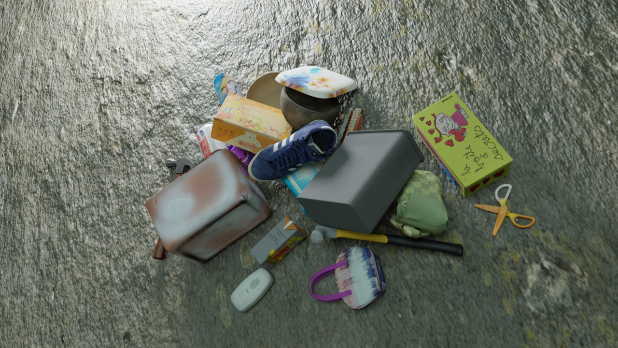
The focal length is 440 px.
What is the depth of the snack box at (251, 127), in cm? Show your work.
Edge pixels: (218, 110), (289, 135)
Real span ≈ 19.9 cm
Span in the image = √((289 - 218)² + (135 - 110)²) = 75 px
Depth = focal length × real span / span in the image = 440 × 19.9 / 75 = 116.7 cm
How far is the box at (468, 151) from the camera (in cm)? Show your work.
Edge pixels: (431, 105), (493, 182)
Real span ≈ 23.0 cm
Span in the image = √((493 - 431)² + (182 - 105)²) = 99 px
Depth = focal length × real span / span in the image = 440 × 23.0 / 99 = 102.2 cm
